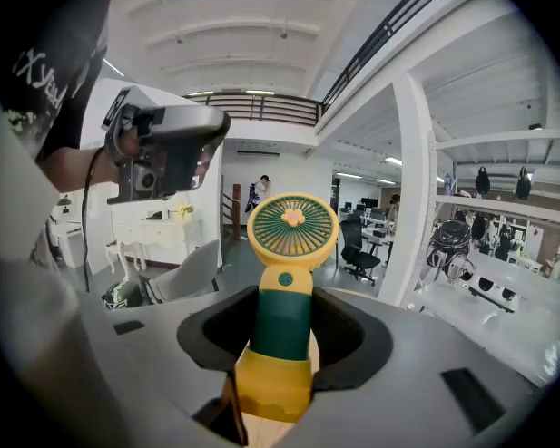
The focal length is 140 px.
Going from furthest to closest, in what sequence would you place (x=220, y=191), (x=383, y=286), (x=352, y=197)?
(x=352, y=197)
(x=220, y=191)
(x=383, y=286)

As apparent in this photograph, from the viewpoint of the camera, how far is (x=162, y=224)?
1.191 meters

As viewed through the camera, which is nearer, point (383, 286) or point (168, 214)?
point (383, 286)

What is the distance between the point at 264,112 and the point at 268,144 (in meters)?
0.994

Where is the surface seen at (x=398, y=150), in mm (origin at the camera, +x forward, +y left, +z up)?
(2583, -3038, 1900)

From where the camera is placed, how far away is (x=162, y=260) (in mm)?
1480

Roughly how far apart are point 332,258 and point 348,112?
260.9 centimetres

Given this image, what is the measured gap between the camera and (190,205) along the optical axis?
54.78 inches

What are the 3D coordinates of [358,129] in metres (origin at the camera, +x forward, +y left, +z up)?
(2.258, -1.620, 1.963)

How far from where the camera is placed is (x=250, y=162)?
4.158m

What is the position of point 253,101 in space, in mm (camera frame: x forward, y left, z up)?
(2763, 688, 3113)

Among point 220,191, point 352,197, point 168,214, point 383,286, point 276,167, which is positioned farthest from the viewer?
point 352,197

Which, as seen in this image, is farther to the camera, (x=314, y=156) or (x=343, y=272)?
(x=314, y=156)

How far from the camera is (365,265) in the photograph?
1820mm

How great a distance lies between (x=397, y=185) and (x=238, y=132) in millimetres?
6322

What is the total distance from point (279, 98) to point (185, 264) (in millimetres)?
4137

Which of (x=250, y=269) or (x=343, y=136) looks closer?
(x=250, y=269)

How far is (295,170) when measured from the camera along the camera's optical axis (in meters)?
4.346

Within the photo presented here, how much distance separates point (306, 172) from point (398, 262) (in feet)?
13.142

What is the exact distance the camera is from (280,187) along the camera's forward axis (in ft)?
14.465

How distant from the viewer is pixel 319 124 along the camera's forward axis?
2.586m

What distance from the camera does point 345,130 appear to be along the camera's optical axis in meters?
2.178

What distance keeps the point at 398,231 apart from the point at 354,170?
4.712 metres
